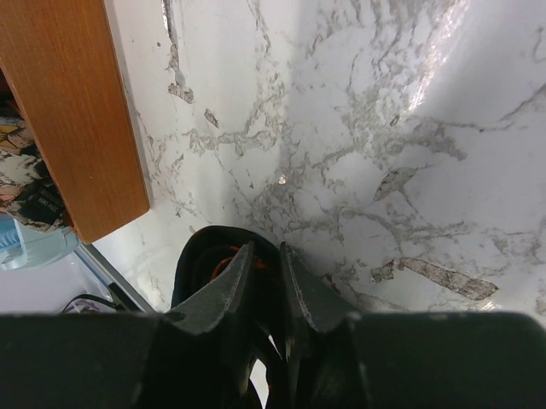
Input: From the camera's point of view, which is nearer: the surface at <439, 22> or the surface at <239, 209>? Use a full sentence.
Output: Between the surface at <439, 22> and the surface at <239, 209>, the one more in the foreground is the surface at <439, 22>.
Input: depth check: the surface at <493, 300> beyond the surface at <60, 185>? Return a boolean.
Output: False
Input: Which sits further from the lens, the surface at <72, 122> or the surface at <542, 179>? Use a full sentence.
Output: Between the surface at <542, 179> and the surface at <72, 122>, the one lying at greater depth is the surface at <72, 122>.
